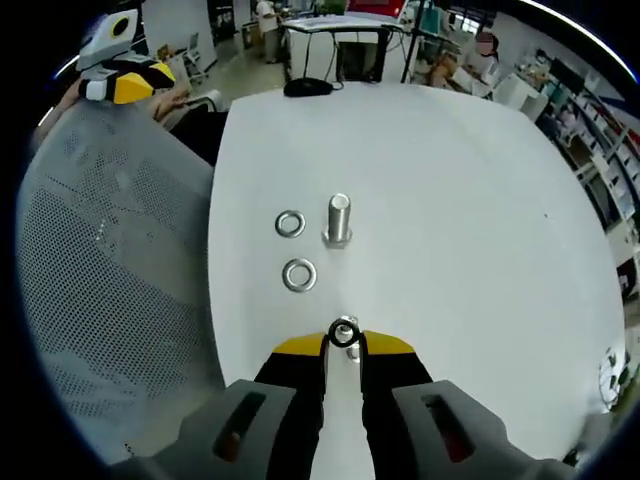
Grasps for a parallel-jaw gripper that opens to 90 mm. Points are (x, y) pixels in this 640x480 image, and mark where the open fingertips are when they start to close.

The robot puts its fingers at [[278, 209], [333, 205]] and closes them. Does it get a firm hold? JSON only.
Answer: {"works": false, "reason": "finger_hits_object"}

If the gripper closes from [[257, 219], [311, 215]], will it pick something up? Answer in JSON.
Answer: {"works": false, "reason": "misses"}

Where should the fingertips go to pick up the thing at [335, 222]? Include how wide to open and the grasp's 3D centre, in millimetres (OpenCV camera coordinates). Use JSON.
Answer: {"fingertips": [[308, 223], [365, 219]], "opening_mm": 56, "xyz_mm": [2, -19, 206]}

